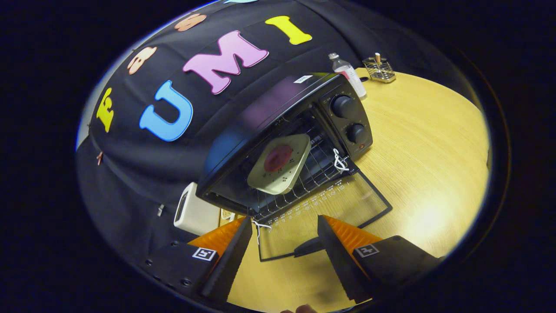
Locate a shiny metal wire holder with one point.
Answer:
(379, 69)

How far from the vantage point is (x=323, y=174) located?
0.871ft

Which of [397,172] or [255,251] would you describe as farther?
[255,251]

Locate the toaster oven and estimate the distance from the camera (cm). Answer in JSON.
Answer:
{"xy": [278, 130], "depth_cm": 18.7}

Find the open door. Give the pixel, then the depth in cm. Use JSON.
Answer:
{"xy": [350, 205], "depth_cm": 23.1}

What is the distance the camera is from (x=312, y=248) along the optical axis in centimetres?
22.2

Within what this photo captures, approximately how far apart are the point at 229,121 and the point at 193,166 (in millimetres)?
390

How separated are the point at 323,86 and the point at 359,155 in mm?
176

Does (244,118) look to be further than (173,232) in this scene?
No

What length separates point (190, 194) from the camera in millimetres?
421

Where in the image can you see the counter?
(425, 156)

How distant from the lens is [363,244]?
7.4 centimetres

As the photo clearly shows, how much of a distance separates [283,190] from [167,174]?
34.73 inches

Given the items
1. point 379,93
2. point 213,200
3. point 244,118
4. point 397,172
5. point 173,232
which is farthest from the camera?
point 173,232

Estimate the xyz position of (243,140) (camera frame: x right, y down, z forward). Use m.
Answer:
(-0.060, -0.039, 0.209)

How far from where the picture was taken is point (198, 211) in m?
0.42

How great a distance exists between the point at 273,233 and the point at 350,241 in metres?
0.26

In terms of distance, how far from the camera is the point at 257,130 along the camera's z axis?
7.56 inches

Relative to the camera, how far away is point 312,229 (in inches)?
9.83

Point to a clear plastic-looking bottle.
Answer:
[347, 74]

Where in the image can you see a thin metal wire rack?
[304,178]

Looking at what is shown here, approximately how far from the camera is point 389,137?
0.25 metres

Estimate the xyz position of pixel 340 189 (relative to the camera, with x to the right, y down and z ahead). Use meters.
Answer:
(0.117, 0.063, 0.266)
